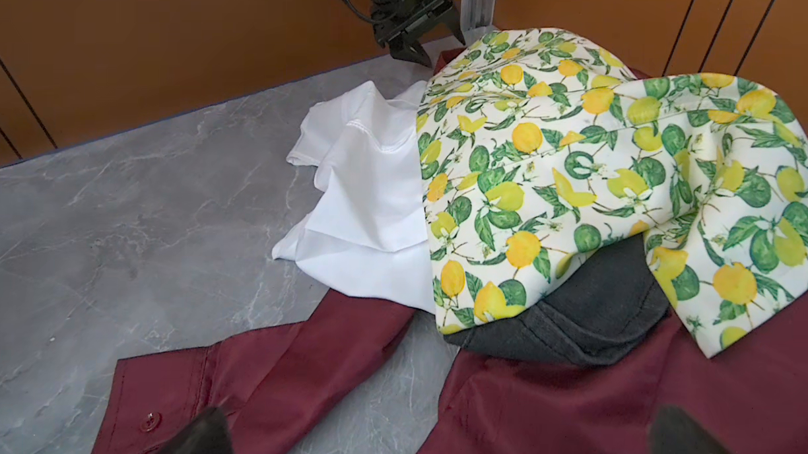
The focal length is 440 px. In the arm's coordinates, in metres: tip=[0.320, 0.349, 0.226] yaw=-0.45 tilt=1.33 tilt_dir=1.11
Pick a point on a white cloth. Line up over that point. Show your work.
White cloth: pixel (360, 242)
Going straight down, the gripper lands: below the picture
Offset right in the picture ≈ -0.052 m
Offset up in the picture ≈ 0.185 m
Picture right, in the arm's axes = (cos(yaw), sin(yaw)) = (cos(-0.45), sin(-0.45)) = (0.900, -0.435)
Picture up, in the arm's axes = (-sin(yaw), cos(yaw)) = (0.435, 0.900)
Move = offset right × picture right + offset up × picture up = -0.052 × (0.900, -0.435) + 0.185 × (0.435, 0.900) = (0.034, 0.189) m
Target = tip + move = (0.320, 0.349) + (0.034, 0.189) = (0.354, 0.538) m
Length of the move = √(0.034² + 0.189²) = 0.192 m
Lined up already (within 0.02 m)? 0.192 ≥ 0.02, so no
